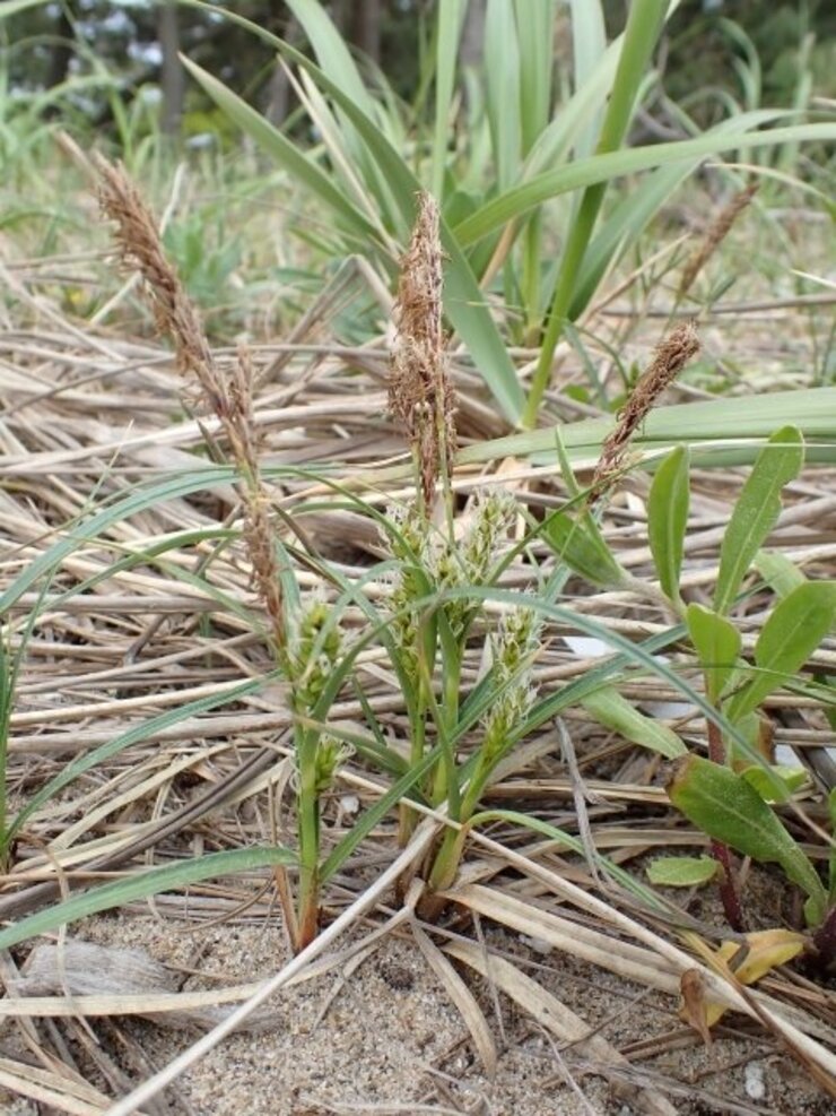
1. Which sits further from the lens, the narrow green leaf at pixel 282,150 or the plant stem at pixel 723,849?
Looks like the narrow green leaf.
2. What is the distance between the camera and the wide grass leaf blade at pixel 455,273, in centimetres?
It's about 33.4 cm away.
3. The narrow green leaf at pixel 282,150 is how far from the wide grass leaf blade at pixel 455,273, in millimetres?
approx 54 mm
